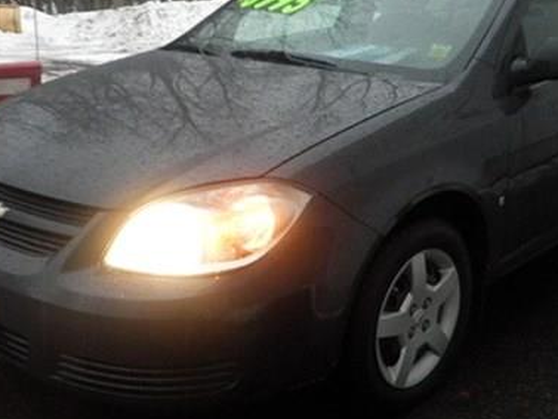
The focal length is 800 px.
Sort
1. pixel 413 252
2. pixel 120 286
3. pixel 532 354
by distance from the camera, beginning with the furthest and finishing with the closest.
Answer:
pixel 532 354 > pixel 413 252 > pixel 120 286

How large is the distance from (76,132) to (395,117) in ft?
3.47

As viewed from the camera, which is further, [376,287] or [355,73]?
[355,73]

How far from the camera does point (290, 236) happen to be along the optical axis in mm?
2263

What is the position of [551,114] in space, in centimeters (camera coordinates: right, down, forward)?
(111, -39, 323)

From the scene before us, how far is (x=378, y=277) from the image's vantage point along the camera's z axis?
2.50m

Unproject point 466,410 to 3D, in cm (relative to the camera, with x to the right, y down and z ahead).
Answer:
(67, 72, 287)

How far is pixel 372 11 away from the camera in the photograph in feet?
11.2

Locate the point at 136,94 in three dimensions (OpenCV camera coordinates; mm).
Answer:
(-529, -431, 3009)

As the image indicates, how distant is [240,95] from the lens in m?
2.88

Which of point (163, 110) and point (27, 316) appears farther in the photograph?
point (163, 110)

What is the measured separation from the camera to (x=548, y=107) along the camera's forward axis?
3.21 metres

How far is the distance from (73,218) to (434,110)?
48.8 inches

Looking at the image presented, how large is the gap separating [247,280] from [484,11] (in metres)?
1.61

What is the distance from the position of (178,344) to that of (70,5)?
3174 centimetres

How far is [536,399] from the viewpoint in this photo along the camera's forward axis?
2.95 metres

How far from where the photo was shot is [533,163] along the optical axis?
3158 millimetres

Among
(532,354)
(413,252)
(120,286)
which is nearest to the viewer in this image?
(120,286)

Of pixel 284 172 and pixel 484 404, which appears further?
pixel 484 404

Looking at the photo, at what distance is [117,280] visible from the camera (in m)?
2.22

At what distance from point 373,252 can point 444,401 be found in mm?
802

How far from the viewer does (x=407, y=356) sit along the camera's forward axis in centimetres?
274

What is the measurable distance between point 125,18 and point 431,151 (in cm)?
1671
